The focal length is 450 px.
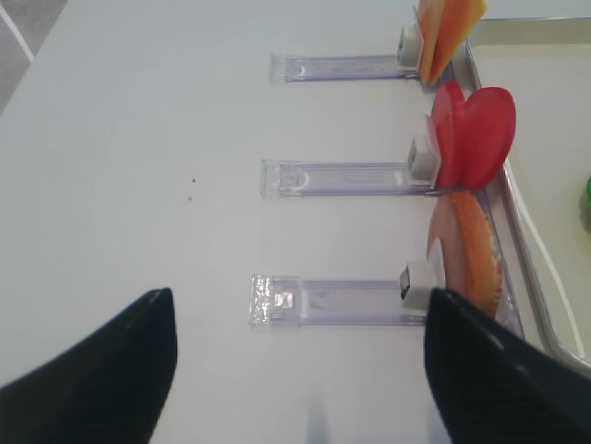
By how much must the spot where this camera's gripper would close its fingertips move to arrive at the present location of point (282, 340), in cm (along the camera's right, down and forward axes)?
(-1.1, 6.9, 19.4)

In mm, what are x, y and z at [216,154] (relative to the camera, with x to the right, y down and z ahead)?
(-74, -43, 420)

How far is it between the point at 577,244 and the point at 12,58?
0.598 metres

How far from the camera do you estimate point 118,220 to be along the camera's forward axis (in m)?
0.381

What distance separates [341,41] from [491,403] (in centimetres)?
48.0

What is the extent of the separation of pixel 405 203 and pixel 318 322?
0.416 ft

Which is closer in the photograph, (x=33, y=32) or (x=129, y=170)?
(x=129, y=170)

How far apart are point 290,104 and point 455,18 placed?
0.167 metres

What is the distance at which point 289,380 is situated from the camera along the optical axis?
299 millimetres

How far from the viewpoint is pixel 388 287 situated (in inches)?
13.16

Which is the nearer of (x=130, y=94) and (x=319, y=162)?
(x=319, y=162)

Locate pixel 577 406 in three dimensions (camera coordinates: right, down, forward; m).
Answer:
(0.041, 0.030, 0.067)

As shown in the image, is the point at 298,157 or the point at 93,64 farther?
the point at 93,64

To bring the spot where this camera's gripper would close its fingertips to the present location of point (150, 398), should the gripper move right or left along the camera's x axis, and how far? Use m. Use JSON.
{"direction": "left", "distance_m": 0.034}

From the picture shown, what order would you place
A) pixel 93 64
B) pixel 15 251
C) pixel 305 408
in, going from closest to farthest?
pixel 305 408, pixel 15 251, pixel 93 64

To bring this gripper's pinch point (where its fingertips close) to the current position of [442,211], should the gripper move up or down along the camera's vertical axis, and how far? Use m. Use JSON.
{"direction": "up", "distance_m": 0.022}

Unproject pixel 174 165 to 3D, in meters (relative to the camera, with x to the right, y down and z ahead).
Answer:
(-0.111, -0.033, 0.415)

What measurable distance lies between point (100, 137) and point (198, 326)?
226 millimetres

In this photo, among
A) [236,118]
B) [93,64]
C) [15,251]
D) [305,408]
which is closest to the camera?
[305,408]

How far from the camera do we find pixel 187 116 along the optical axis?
453mm

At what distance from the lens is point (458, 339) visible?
97mm

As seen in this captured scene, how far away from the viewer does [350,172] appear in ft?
1.310

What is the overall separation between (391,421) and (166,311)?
8.77 inches

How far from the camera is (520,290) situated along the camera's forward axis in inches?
12.90

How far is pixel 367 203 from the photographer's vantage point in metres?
0.380

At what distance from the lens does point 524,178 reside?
38.7cm

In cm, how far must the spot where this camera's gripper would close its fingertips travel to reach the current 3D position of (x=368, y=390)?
20.2
